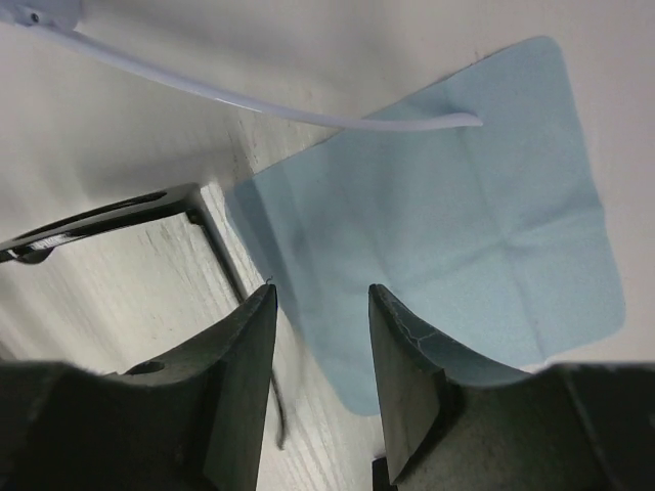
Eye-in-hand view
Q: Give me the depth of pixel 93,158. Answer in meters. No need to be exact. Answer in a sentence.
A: Pixel 93,158 appears at a camera distance of 0.16 meters.
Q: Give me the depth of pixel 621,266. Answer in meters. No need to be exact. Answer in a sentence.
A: Pixel 621,266 appears at a camera distance of 0.17 meters.
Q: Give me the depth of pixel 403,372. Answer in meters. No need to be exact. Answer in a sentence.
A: Pixel 403,372 appears at a camera distance of 0.08 meters.
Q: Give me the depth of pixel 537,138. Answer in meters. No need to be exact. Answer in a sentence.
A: Pixel 537,138 appears at a camera distance of 0.15 meters.
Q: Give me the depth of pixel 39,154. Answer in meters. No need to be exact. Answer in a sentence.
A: Pixel 39,154 appears at a camera distance of 0.16 meters.
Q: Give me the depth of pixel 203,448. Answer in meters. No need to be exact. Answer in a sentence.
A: Pixel 203,448 appears at a camera distance of 0.06 meters.
